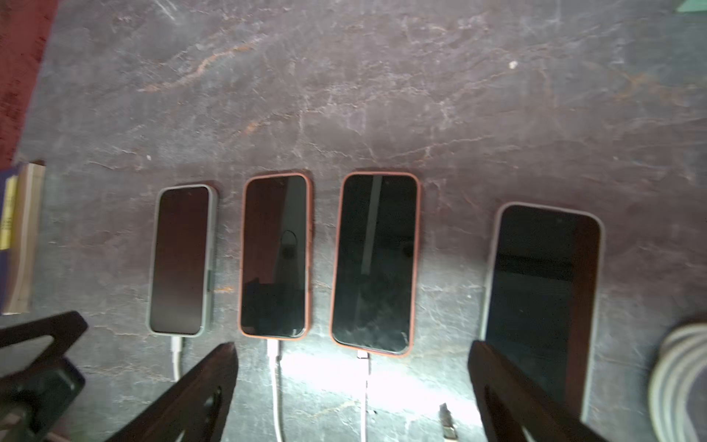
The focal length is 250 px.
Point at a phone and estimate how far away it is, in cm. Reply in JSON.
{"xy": [379, 203], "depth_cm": 23.4}
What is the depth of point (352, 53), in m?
0.273
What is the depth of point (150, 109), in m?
0.329
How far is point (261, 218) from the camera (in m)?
0.259
